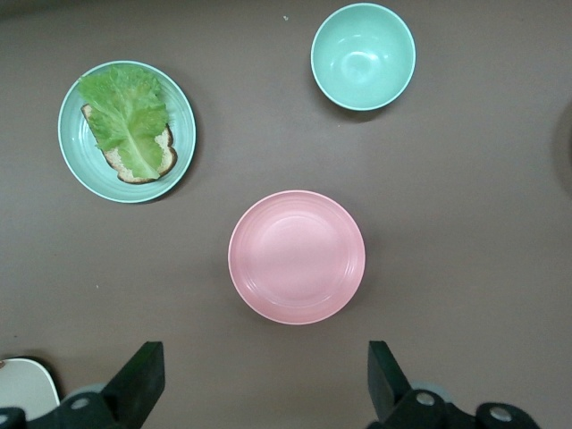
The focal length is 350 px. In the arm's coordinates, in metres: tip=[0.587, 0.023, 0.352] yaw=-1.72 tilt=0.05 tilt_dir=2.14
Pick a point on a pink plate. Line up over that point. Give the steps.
Pink plate: at (297, 249)
Spot straight below the gripper: (291, 231)
Gap right in the picture ≈ 0.007 m
Gap up in the picture ≈ -0.028 m
Picture right, in the arm's axes = (cos(yaw), sin(yaw)) = (cos(-1.72), sin(-1.72)) = (-0.149, -0.989)
Picture up, in the arm's axes = (-sin(yaw), cos(yaw)) = (0.989, -0.149)
Move = gap right * picture right + gap up * picture up = 0.007 * (-0.149, -0.989) + (-0.028) * (0.989, -0.149) = (-0.029, -0.003) m
Target = tip + move = (0.587, 0.023) + (-0.029, -0.003) = (0.558, 0.020) m
Length of the move = sqrt((-0.029)^2 + (-0.003)^2) = 0.029 m
Lined up to begin with (within 0.02 m)? 0.029 >= 0.02, so no
